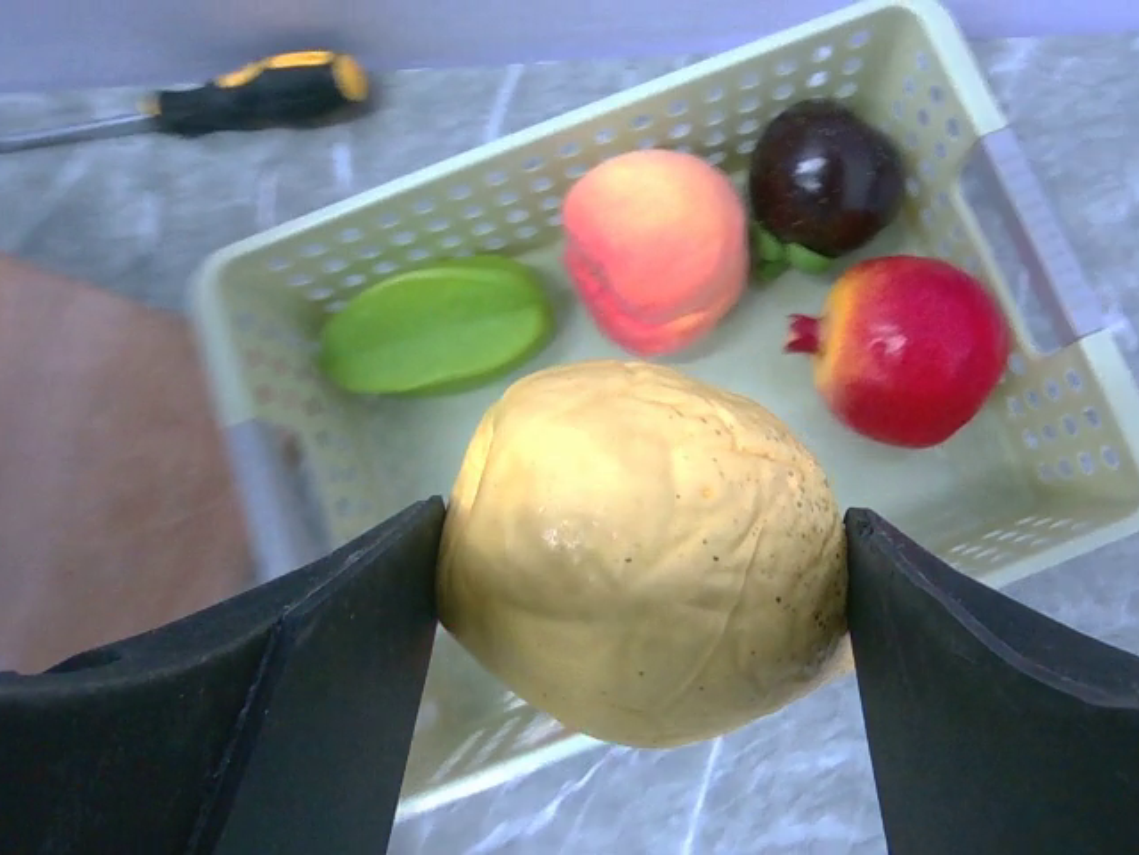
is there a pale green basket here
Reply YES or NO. YES
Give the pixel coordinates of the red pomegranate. <912, 348>
